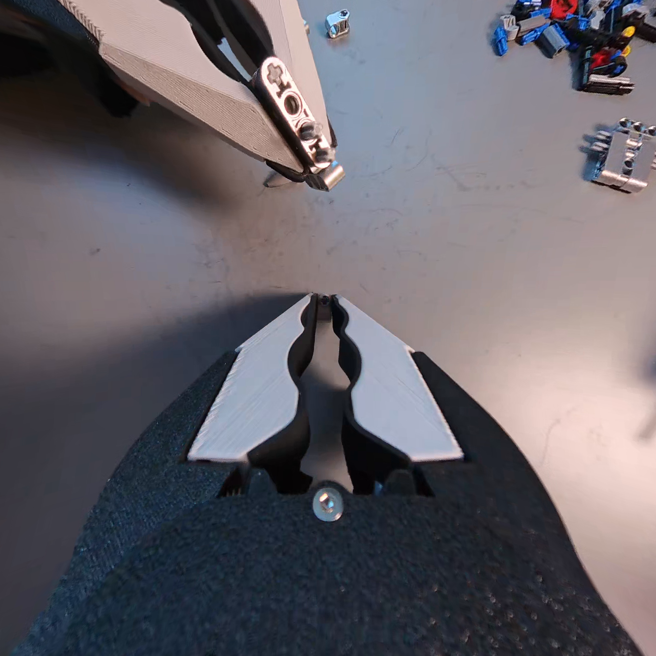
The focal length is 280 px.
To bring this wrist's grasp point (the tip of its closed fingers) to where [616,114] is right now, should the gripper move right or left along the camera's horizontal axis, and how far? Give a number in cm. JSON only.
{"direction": "right", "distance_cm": 17.6}

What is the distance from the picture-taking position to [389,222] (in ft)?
0.531

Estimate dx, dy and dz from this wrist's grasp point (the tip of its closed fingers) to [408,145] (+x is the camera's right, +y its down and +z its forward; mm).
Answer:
(49, -98, 16)

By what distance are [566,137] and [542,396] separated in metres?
0.157

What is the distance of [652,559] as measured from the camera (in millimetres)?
133

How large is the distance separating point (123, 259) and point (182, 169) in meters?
0.065

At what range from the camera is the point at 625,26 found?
172mm

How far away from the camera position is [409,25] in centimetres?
18.1

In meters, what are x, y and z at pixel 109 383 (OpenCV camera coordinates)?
(-0.120, 0.031, 0.151)

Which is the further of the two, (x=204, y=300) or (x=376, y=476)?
(x=204, y=300)

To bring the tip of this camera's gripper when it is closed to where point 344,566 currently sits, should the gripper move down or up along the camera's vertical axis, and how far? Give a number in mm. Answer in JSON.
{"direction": "down", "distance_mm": 53}

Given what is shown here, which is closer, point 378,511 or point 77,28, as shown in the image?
point 378,511

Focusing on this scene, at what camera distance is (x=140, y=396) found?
150 millimetres

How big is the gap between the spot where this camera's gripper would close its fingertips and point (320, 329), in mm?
16

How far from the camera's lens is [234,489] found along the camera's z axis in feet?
0.198

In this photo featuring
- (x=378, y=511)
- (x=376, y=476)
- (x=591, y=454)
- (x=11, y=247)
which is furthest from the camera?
(x=11, y=247)

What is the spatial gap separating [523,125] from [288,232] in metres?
0.159

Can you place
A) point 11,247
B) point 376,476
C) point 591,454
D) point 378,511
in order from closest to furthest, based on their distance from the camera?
point 378,511
point 376,476
point 591,454
point 11,247

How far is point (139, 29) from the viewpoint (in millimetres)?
78

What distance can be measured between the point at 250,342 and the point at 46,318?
0.145m

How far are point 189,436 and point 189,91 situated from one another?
0.334 ft

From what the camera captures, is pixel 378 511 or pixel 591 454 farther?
pixel 591 454

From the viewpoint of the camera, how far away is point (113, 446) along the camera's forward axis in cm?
14.6

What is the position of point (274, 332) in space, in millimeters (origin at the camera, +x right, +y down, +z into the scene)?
(-20, 2, 106)

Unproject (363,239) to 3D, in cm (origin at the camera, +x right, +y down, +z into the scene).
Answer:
(2.1, -5.2, 16.1)

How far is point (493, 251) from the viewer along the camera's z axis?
0.517ft
